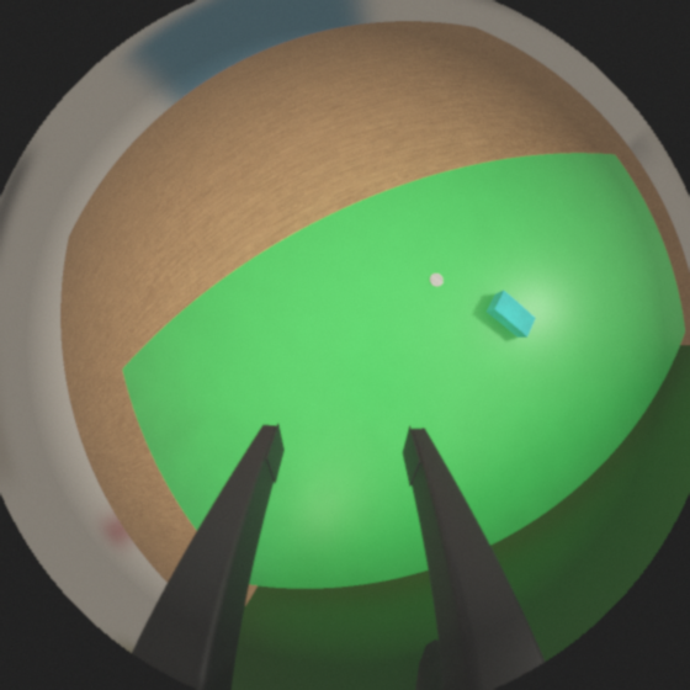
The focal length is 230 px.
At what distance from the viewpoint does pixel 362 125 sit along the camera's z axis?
3.275 feet

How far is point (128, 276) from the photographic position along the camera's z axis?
128.2cm

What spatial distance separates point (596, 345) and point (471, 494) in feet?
1.245

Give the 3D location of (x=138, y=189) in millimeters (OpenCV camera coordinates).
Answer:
(-2134, -1612, 1332)

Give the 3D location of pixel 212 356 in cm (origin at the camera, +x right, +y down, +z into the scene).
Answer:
(-23.8, 2.1, 37.3)

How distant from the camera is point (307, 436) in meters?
0.346

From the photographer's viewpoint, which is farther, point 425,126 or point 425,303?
point 425,126

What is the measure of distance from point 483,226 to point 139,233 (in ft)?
7.639

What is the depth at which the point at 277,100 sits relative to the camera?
109.7cm

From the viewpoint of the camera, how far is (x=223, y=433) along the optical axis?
371mm

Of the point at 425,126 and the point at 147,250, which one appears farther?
the point at 147,250

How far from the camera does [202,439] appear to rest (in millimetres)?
380

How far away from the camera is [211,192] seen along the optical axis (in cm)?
114.8

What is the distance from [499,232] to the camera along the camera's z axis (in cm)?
29.9

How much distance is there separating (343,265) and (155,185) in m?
2.390

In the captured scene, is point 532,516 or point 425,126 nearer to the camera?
point 532,516

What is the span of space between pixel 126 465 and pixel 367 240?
8.969 feet
